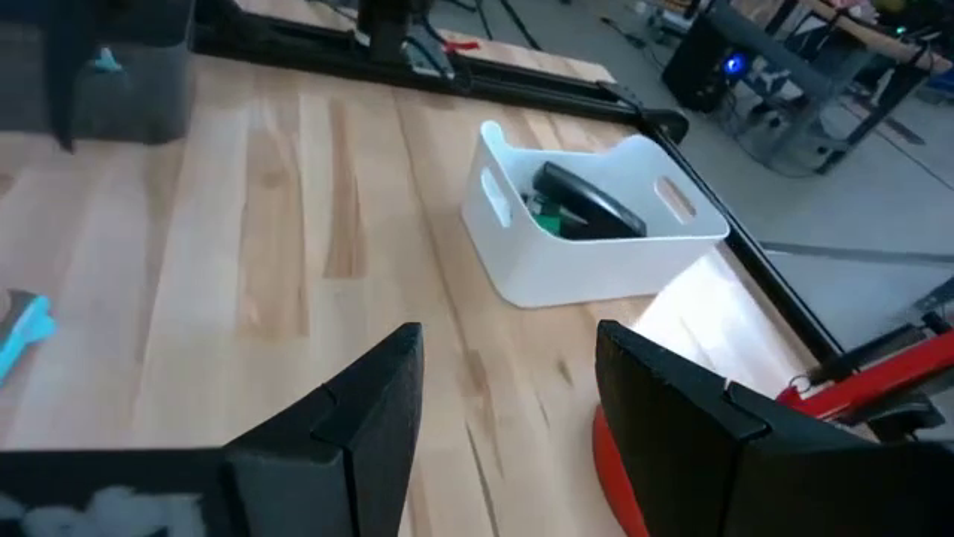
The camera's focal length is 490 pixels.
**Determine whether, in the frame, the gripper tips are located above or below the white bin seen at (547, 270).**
The gripper tips appear below the white bin seen at (547, 270) in the frame.

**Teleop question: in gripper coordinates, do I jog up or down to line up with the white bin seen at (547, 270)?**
It's down.

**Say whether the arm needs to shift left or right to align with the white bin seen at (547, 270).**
Easy: right.

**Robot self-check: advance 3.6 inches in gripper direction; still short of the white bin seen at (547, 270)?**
Yes

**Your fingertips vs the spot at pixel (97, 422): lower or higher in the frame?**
In the frame, the fingertips appear higher than the spot at pixel (97, 422).

